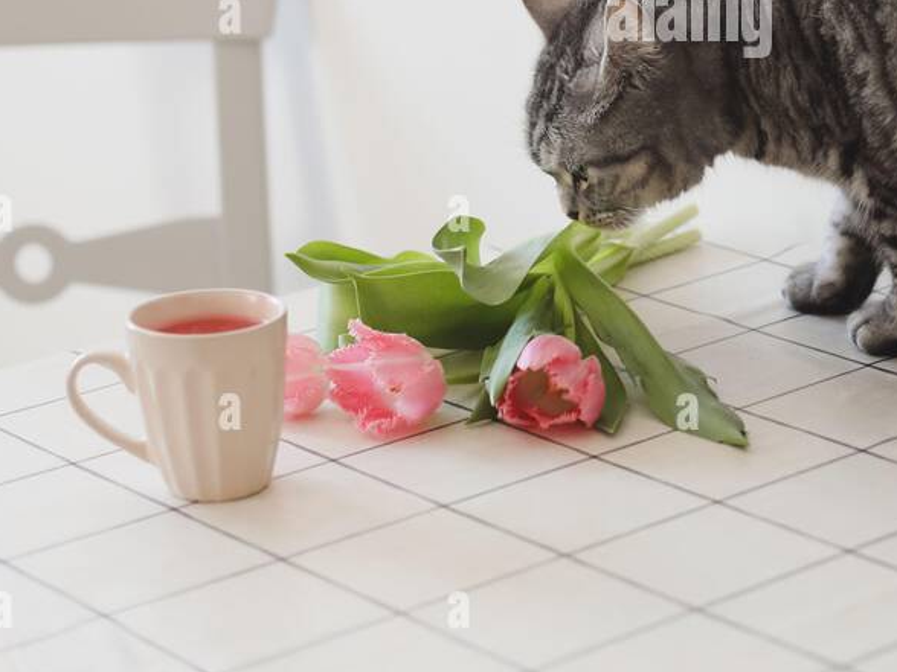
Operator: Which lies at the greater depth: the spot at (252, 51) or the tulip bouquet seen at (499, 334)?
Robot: The spot at (252, 51)
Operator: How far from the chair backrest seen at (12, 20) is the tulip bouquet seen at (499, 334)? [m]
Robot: Around 0.72 m
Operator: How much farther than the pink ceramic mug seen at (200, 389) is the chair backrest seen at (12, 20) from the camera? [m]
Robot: Around 0.75 m
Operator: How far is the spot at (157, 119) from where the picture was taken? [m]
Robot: Around 2.44 m
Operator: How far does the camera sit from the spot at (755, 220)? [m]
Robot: Around 1.85 m
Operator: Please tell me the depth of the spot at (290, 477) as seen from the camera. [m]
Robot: Around 1.48 m
